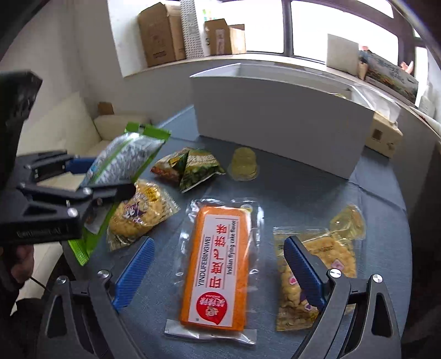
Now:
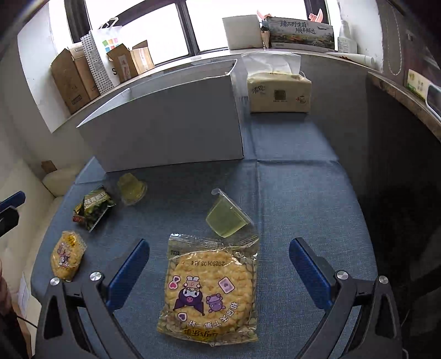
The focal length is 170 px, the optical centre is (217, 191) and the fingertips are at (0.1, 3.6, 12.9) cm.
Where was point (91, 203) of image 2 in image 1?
[196, 162]
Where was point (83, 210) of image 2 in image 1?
[183, 166]
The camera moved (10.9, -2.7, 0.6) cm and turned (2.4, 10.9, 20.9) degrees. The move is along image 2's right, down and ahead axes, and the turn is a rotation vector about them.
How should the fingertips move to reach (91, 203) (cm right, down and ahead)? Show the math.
Match in image 1: (196, 162)
Lens distortion: too large to triangulate
Depth ≈ 20.0 cm
Right of the camera ≈ -18.6 cm
Down from the camera ≈ 1.8 cm
From the fingertips = (right, down, depth) - fingertips = (-18.6, 1.8, 20.0) - (0.1, 3.6, 12.9) = (-18.7, -1.8, 7.1) cm
Between the fingers? no
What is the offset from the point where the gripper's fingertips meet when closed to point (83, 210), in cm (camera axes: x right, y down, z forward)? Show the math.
Match in image 1: (183, 166)
Lens distortion: too large to triangulate
Depth ≈ 19.5 cm
Right of the camera ≈ -20.1 cm
Down from the camera ≈ 2.9 cm
From the fingertips = (right, down, depth) - fingertips = (-20.1, 2.9, 19.5) - (0.1, 3.6, 12.9) = (-20.2, -0.7, 6.6) cm
Between the fingers? no
